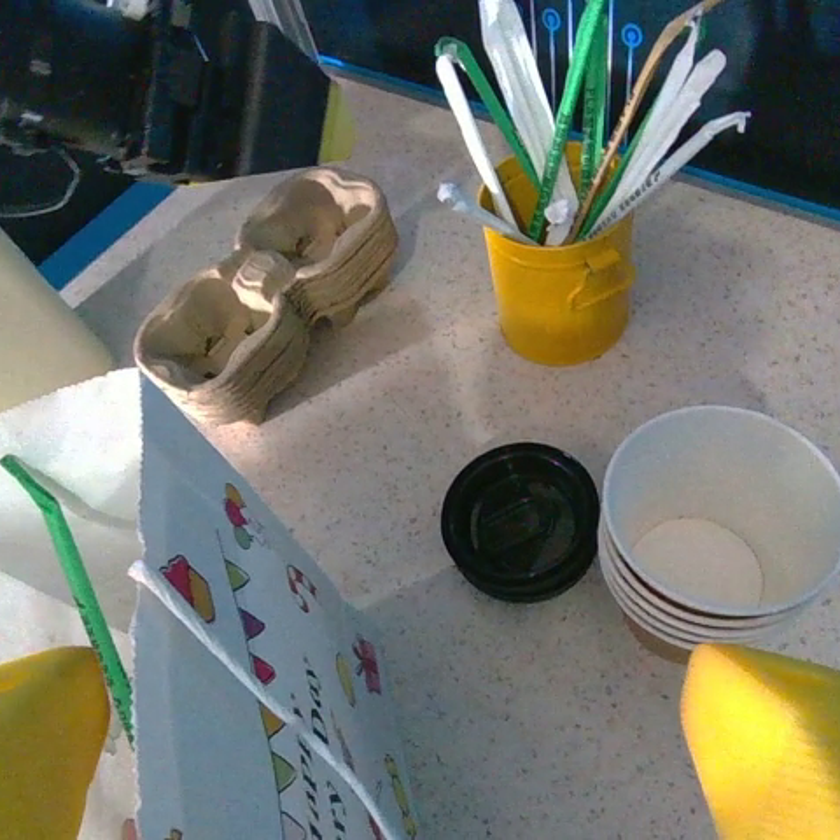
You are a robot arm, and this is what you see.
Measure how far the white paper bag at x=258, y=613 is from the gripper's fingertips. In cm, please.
14

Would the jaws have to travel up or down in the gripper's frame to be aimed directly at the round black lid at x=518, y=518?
down

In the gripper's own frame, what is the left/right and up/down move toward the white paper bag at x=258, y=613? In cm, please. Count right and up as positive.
[-4, -8]

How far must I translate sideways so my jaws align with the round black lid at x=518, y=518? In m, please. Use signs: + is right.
+0.08

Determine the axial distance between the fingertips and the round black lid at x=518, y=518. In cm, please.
27

